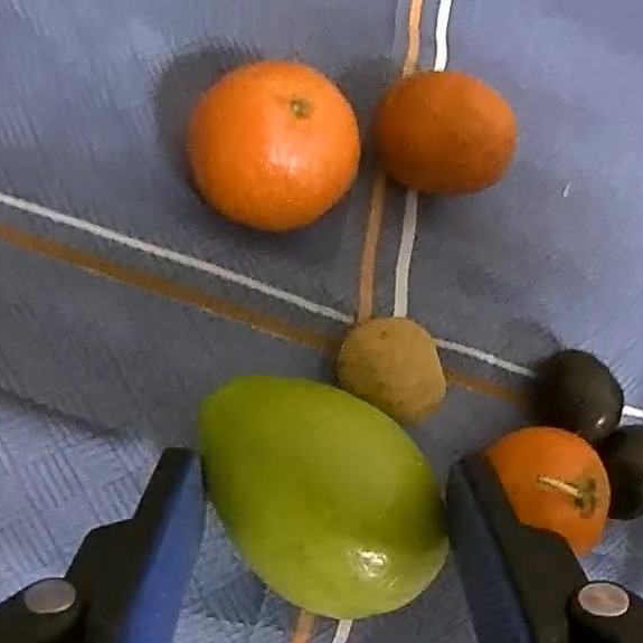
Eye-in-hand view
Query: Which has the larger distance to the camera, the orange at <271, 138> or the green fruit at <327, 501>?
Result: the orange
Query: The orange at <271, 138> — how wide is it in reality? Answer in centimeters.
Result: 3.9 centimeters
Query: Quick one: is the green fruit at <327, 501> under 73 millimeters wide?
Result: yes
